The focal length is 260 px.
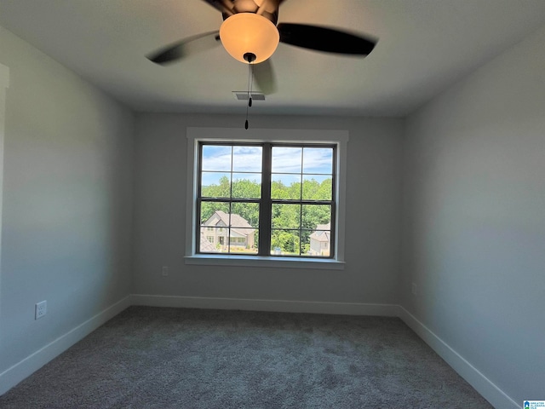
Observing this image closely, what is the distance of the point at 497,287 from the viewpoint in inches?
70.4

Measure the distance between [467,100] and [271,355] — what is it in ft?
8.81

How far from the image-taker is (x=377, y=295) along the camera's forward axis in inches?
124

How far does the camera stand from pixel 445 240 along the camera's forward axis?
92.4 inches

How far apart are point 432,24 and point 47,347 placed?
141 inches

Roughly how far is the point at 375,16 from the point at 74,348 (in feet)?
11.2

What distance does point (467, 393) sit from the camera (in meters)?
1.87

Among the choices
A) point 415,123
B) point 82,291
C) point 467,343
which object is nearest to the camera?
point 467,343

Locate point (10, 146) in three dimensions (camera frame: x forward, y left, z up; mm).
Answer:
(1775, 1788, 398)

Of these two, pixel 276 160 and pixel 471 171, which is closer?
pixel 471 171

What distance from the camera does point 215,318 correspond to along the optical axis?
2.95 meters

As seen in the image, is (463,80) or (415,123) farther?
(415,123)

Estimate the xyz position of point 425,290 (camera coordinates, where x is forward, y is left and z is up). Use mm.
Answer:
(2633, -1548, -866)

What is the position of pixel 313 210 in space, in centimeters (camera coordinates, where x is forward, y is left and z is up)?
(332, -53, -7)

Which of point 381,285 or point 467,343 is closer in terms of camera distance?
point 467,343

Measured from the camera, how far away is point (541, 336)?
1.50m

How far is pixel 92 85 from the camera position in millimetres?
2518

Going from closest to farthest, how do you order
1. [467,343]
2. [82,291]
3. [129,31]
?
[129,31]
[467,343]
[82,291]

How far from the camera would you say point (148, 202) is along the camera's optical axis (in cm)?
326

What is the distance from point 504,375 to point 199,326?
2518 mm

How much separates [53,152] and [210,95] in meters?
1.45

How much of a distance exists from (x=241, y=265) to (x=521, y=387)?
8.33 feet

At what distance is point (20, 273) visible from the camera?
1.87m
